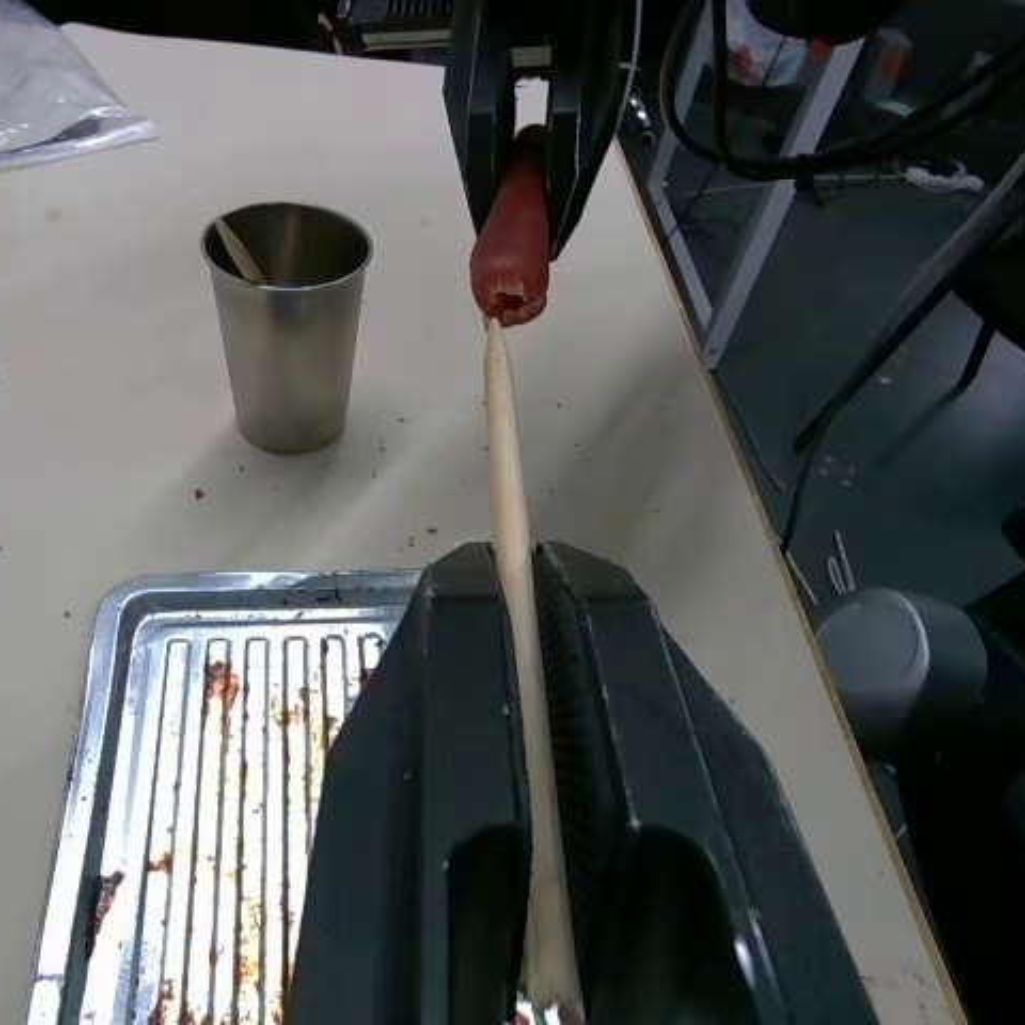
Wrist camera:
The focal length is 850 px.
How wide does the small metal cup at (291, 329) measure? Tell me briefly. The true width of the small metal cup at (291, 329) is 5 centimeters.
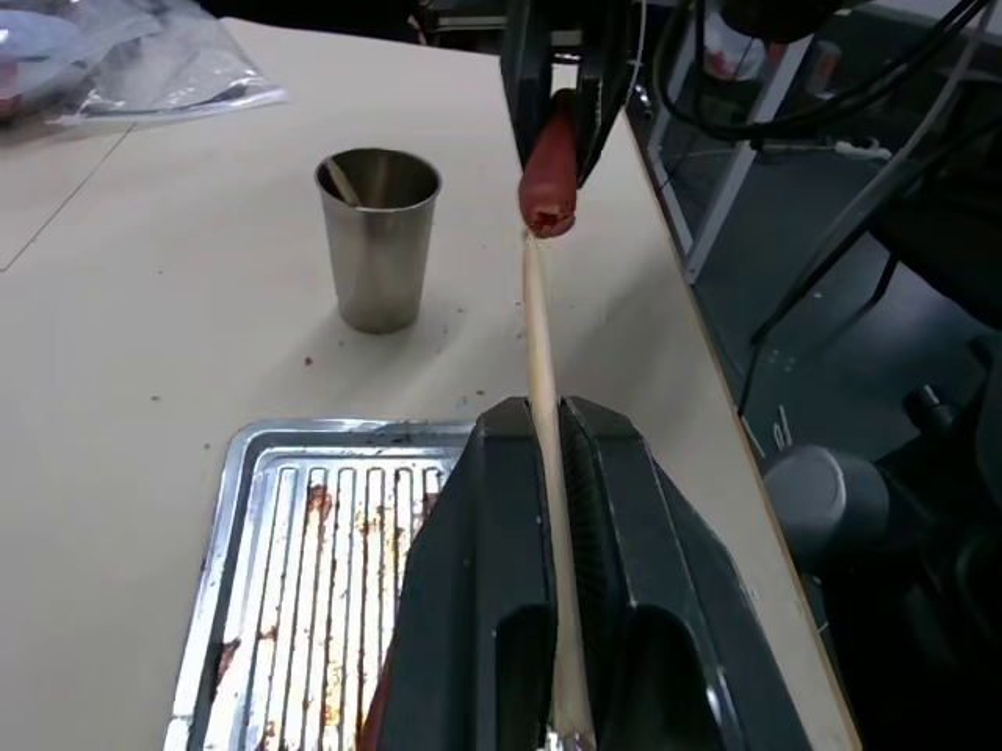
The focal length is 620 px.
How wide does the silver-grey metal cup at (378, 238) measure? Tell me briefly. The true width of the silver-grey metal cup at (378, 238) is 5 centimeters.
